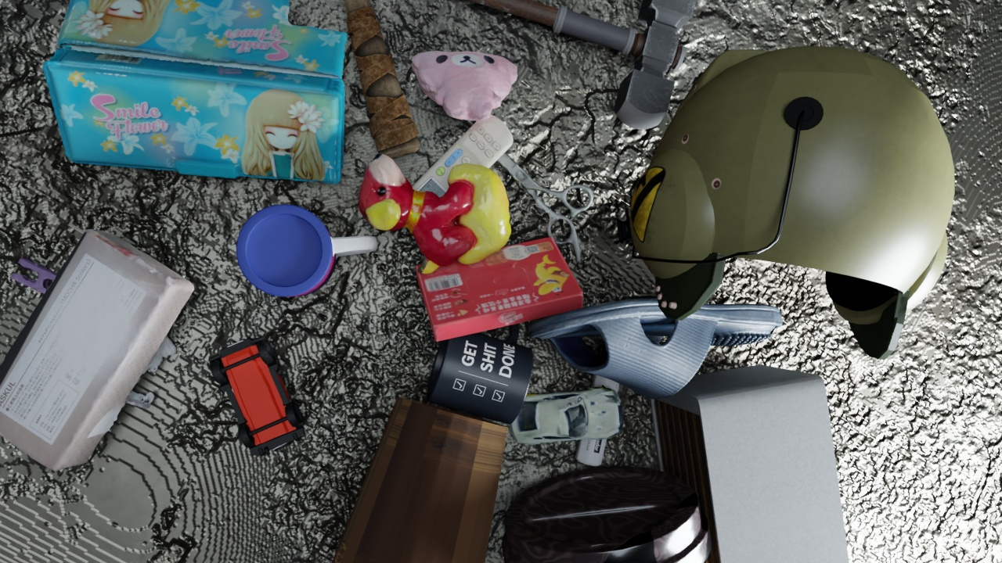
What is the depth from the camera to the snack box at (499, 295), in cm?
64.2
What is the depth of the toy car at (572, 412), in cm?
66.1
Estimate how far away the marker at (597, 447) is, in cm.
68.5
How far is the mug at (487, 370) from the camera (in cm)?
65.0
